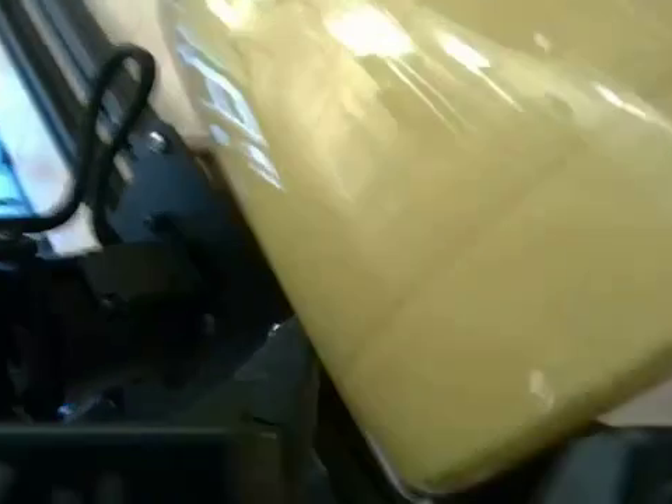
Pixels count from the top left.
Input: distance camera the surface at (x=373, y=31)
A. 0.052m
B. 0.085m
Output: B.
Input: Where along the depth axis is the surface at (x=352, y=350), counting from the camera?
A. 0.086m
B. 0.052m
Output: A.
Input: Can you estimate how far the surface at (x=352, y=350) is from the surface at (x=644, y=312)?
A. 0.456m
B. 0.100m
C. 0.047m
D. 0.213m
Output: C.
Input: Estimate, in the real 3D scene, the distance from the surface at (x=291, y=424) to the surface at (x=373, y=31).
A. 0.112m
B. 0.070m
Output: B.
